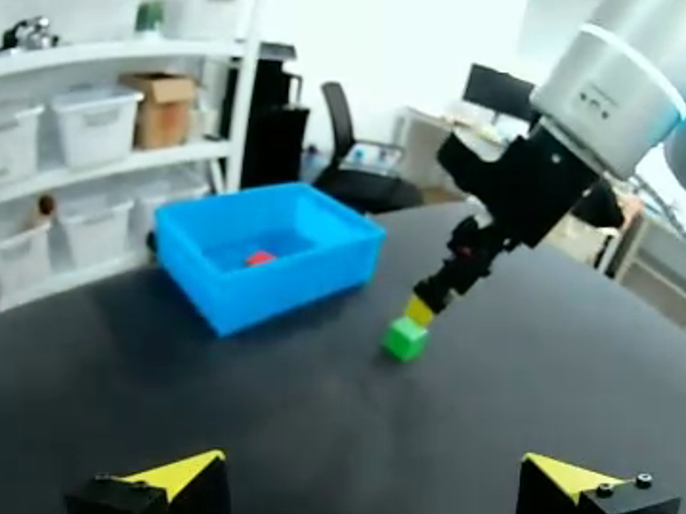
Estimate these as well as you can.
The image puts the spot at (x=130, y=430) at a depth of 0.26 m.
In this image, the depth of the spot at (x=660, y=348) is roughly 0.53 m.
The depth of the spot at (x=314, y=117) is 2.33 m.
